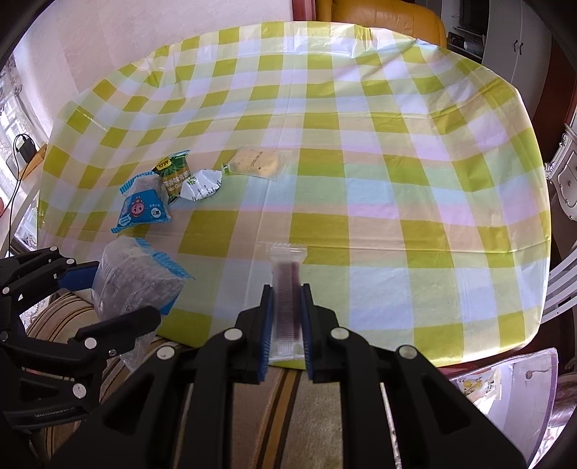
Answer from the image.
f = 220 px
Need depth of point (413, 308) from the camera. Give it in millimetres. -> Roughly 161 mm
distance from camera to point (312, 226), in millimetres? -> Roughly 213 mm
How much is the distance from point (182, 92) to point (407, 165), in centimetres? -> Roughly 50.9 cm
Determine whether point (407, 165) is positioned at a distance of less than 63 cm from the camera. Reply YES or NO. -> YES
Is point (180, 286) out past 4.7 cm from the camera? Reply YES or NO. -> YES
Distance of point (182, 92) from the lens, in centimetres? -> Roughly 40.9 cm
